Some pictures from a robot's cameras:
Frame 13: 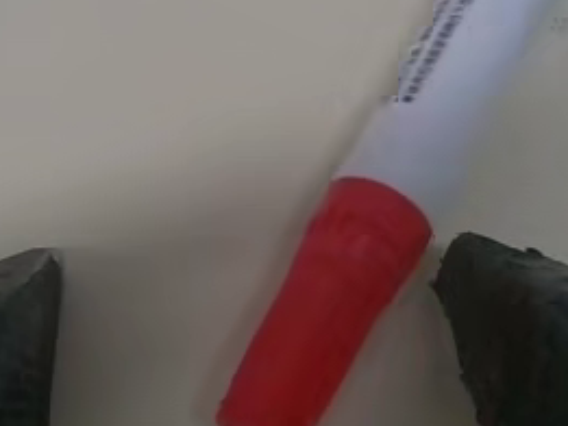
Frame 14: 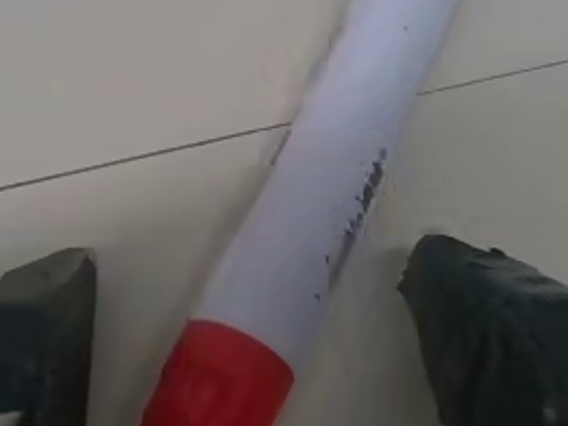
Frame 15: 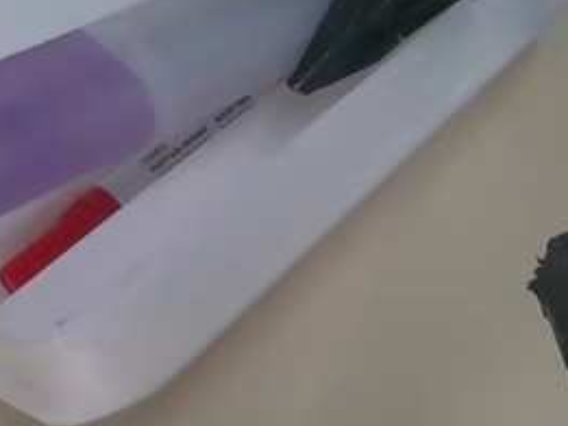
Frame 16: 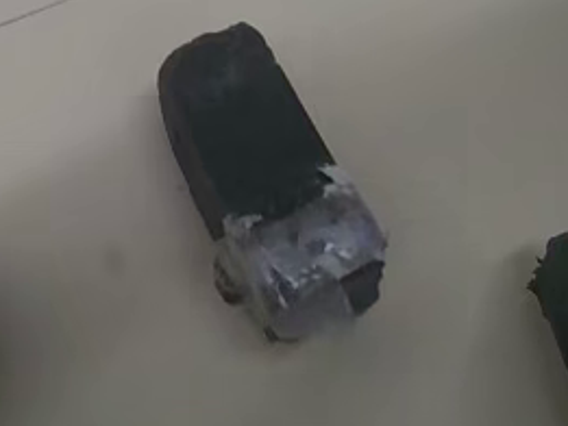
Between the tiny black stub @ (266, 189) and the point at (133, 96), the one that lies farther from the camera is the point at (133, 96).
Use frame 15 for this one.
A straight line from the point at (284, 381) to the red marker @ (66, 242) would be 63mm long.
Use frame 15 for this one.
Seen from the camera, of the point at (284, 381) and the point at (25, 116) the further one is the point at (284, 381).
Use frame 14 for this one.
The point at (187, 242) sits 109mm from the camera.
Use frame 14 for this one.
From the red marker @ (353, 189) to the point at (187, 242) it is 22mm.
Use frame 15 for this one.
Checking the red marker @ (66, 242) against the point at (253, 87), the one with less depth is the point at (253, 87).
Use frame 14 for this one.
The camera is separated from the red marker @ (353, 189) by 106mm.
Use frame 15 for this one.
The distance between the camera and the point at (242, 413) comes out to 203mm.
